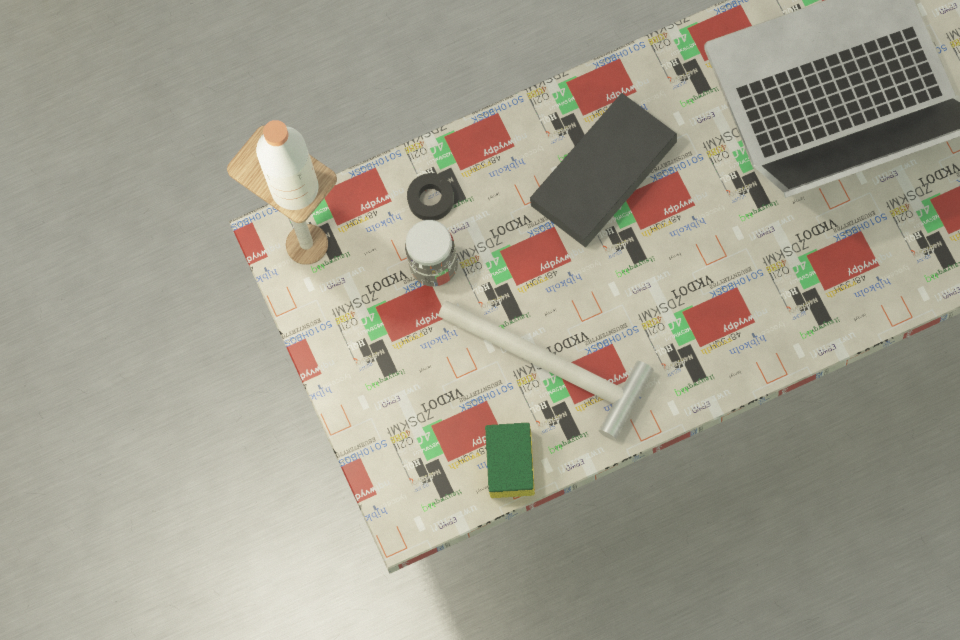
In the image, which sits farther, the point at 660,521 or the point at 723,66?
the point at 660,521

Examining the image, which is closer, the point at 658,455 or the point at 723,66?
the point at 723,66

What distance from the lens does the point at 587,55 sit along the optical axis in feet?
16.659

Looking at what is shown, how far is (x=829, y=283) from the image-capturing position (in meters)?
4.125

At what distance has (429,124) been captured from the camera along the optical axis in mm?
5057

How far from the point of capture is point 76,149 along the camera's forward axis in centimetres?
508.4

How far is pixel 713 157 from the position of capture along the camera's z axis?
4.193 metres

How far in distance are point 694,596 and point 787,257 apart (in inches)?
32.58

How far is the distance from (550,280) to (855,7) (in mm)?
582

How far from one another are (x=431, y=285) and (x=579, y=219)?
0.730 ft

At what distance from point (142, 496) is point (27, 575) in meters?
0.223

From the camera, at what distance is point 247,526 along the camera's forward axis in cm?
486.0

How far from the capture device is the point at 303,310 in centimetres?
416.2

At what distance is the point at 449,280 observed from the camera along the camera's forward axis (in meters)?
4.155

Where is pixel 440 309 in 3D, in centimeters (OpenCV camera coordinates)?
(-5.4, -1.4, 412.4)

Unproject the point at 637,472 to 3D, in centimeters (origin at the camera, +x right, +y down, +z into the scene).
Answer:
(25.3, 24.5, 484.6)
